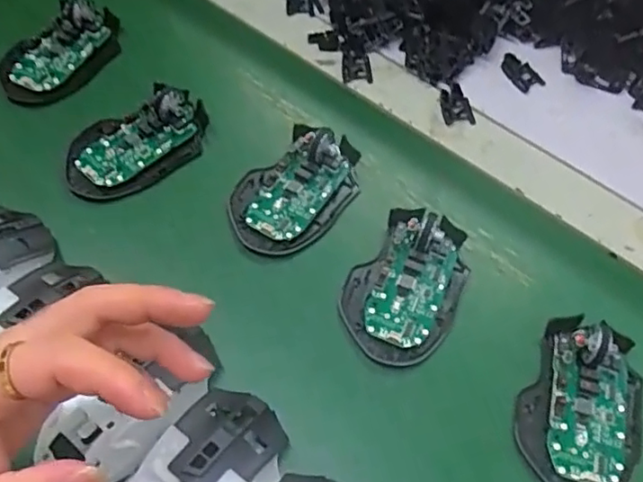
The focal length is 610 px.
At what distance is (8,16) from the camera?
60.6 centimetres

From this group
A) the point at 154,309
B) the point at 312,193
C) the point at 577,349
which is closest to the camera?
the point at 154,309

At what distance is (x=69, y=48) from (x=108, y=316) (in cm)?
33.6

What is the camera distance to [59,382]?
23.8 cm

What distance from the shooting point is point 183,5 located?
567 mm

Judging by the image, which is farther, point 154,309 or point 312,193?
point 312,193

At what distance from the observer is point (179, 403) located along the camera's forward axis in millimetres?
350

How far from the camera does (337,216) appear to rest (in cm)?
45.2

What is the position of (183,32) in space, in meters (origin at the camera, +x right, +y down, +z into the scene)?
(-0.124, -0.188, 0.552)

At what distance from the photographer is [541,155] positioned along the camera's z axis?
1.618ft

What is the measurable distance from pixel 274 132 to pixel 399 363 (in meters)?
0.207

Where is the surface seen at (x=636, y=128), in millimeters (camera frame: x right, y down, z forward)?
(265, -95, 513)

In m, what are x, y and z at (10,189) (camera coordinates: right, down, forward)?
(-0.225, -0.037, 0.441)

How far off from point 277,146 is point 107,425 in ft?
0.781

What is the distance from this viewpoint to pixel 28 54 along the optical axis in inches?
19.81

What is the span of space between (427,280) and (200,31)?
316 millimetres

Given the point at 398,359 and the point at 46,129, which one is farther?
the point at 46,129

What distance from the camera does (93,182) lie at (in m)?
0.447

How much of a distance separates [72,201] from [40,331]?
0.210 m

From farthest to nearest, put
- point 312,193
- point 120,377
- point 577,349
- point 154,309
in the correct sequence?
point 312,193, point 577,349, point 154,309, point 120,377

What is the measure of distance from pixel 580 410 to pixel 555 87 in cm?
29.2

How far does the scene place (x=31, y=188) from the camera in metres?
0.444

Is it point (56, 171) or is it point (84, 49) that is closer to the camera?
point (56, 171)
